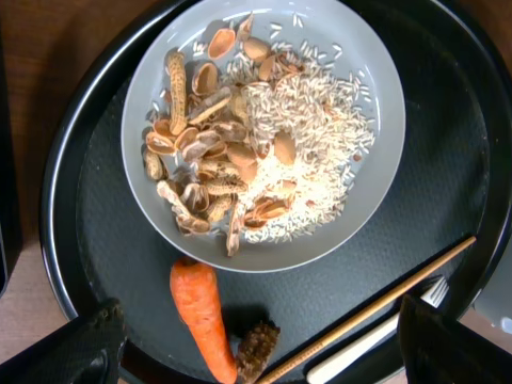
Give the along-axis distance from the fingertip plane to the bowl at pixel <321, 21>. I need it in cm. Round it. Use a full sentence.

In the pointing direction, the distance still to close between the jaws and the bowl at pixel <321, 21> is 16 cm.

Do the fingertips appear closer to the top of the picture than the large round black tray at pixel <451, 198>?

No.

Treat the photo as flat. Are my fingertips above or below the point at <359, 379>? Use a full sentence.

The fingertips appear above the point at <359, 379> in the photo.

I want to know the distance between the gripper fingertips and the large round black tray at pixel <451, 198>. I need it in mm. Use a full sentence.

The gap between the jaw tips and the large round black tray at pixel <451, 198> is about 256 mm.

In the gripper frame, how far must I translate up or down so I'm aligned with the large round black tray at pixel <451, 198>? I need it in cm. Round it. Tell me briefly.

Shift 6 cm down.

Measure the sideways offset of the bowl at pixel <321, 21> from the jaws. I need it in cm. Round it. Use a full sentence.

The side offset from the fingertips to the bowl at pixel <321, 21> works out to 4 cm to the right.

